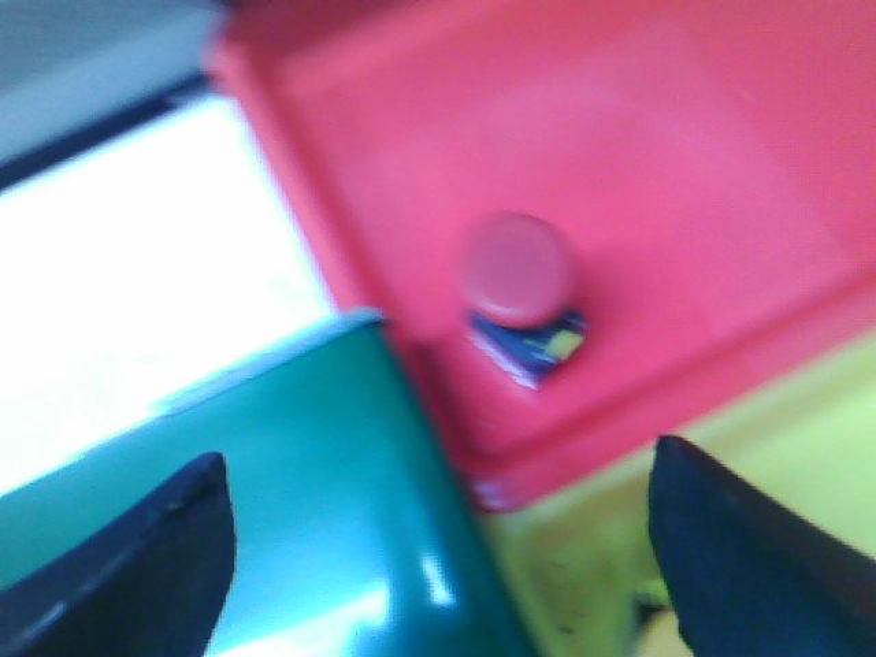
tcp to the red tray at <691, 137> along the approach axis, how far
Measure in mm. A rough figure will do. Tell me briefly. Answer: Still 223 millimeters.
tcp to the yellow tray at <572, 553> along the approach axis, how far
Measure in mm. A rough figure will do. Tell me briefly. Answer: Still 112 millimeters.
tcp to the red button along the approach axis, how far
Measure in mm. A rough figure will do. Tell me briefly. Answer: Still 110 millimeters.
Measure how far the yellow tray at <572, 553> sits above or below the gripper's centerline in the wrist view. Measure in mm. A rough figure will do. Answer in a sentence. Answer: I'd say 106 millimeters down.
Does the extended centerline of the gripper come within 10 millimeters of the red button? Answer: Nope
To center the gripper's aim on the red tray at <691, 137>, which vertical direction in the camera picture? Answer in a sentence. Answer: Camera frame says up.
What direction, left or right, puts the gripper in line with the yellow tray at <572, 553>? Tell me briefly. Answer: right
